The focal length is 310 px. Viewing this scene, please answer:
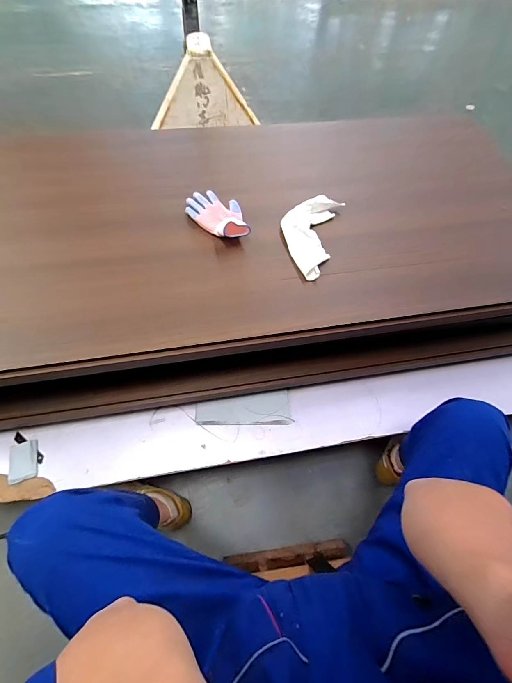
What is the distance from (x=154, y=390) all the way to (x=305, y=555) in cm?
54.8

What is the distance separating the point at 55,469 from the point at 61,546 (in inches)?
14.27

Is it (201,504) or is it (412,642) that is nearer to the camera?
(412,642)

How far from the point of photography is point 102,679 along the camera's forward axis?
17.3 cm

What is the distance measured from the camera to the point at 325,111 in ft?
6.25

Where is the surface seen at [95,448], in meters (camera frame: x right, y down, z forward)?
(-0.371, 0.246, 0.717)

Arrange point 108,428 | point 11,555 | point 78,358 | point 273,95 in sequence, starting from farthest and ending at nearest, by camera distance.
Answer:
1. point 273,95
2. point 78,358
3. point 108,428
4. point 11,555

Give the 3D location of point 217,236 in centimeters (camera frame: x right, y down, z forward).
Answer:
(-8.7, -23.8, 70.5)

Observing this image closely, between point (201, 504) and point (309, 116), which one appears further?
point (309, 116)

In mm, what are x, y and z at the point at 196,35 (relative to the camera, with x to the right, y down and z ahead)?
(-220, -1127, 1142)

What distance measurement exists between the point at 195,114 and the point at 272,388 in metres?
1.11

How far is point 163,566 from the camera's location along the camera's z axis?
424 millimetres

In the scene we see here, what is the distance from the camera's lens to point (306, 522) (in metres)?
0.82

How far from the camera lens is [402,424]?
2.607ft

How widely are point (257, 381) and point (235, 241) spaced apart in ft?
1.15

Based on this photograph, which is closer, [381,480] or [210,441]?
[210,441]

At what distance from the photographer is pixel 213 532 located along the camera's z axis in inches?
32.53

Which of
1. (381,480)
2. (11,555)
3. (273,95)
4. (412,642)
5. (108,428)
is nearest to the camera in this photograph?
(412,642)

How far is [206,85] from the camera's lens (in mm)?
1151

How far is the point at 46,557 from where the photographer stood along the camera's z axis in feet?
1.28

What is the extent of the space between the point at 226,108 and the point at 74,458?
130.4 cm

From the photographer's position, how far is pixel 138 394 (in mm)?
779

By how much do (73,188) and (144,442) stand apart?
863 millimetres
